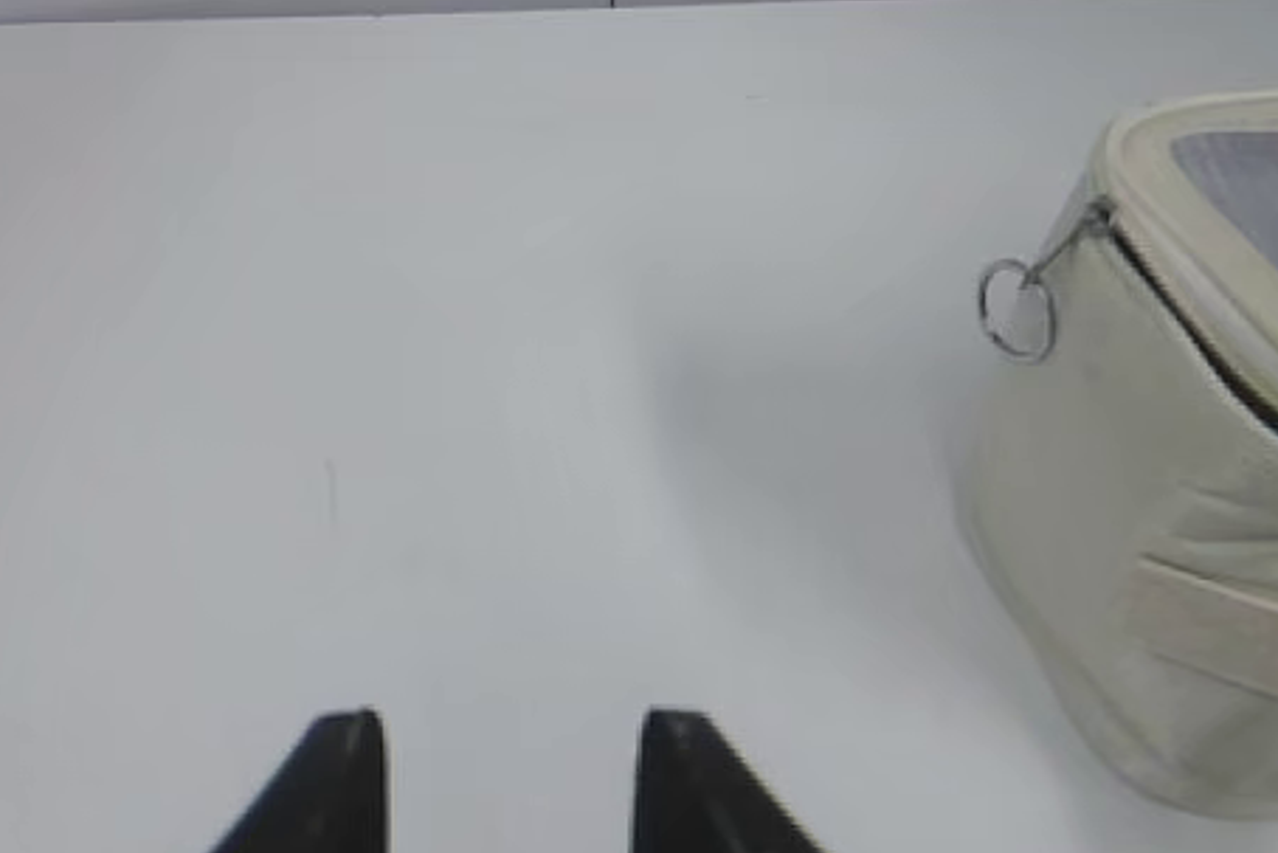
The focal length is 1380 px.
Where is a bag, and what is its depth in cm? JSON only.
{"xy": [1223, 536], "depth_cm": 32.8}
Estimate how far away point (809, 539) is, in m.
0.45
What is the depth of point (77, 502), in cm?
44.5
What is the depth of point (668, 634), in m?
0.42
